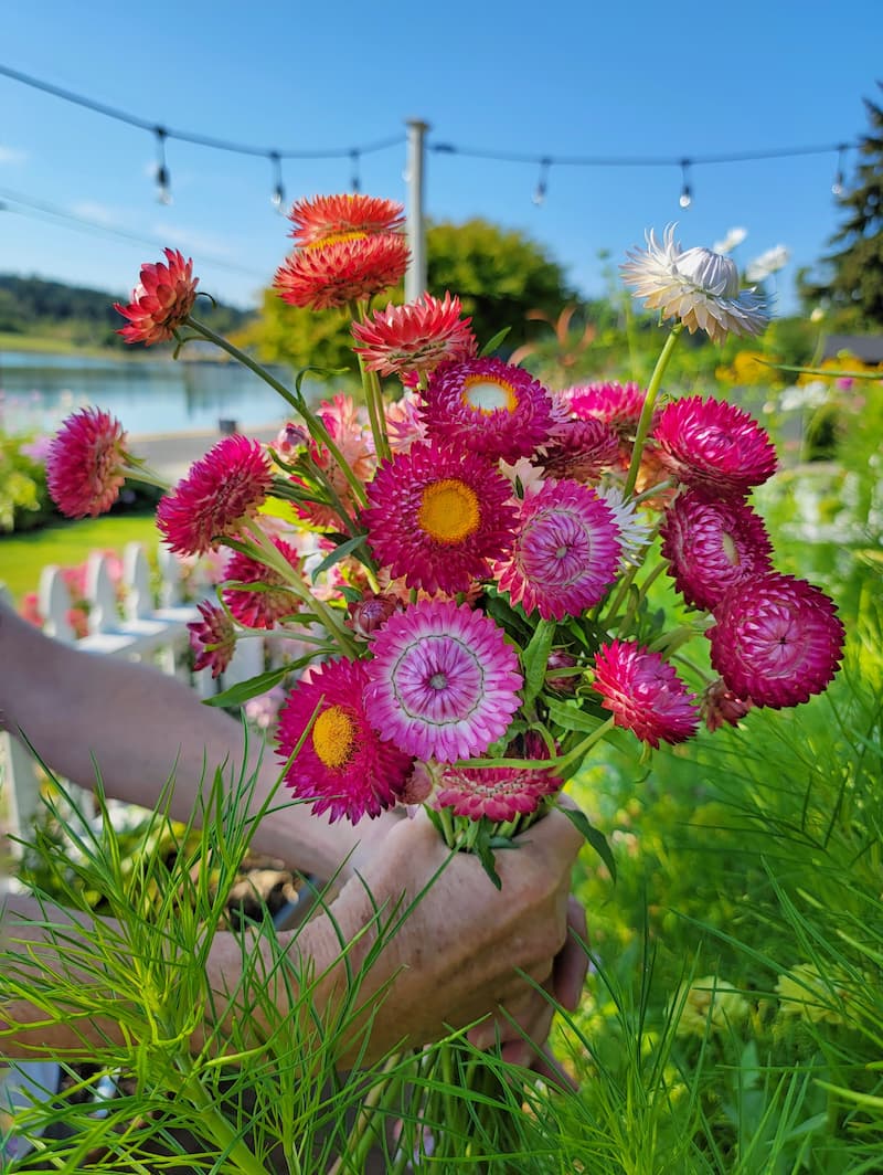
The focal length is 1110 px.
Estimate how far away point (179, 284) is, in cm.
37.7
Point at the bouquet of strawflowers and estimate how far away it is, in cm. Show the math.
Position in the image: (477, 542)
Endpoints: (77, 412), (834, 665)
Size in the image = √((834 - 77)² + (665 - 412)²) = 798 px
Actual size ≈ 27.9 cm
Distance = focal length × actual size / size in the image = 1110 × 27.9 / 798 = 38.8 cm
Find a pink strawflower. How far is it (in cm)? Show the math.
Position in the image: (442, 680)
Endpoints: (419, 602), (464, 758)
Size in the image = √((464 - 419)² + (758 - 602)²) = 162 px
Actual size ≈ 5.3 cm
Distance = focal length × actual size / size in the image = 1110 × 5.3 / 162 = 36.3 cm
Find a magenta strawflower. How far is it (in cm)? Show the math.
Position in the image: (338, 747)
Endpoints: (311, 670), (364, 814)
Size in the image = √((364 - 311)² + (814 - 670)²) = 153 px
Actual size ≈ 5.3 cm
Distance = focal length × actual size / size in the image = 1110 × 5.3 / 153 = 38.5 cm
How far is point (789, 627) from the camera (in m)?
0.36
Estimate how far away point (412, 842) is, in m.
0.44
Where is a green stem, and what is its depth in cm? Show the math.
Position in the image: (648, 406)
Endpoints: (625, 496), (677, 323)
Size in the image = √((677 - 625)² + (496 - 323)²) = 181 px
Actual size ≈ 6.4 cm
Distance = focal length × actual size / size in the image = 1110 × 6.4 / 181 = 39.2 cm
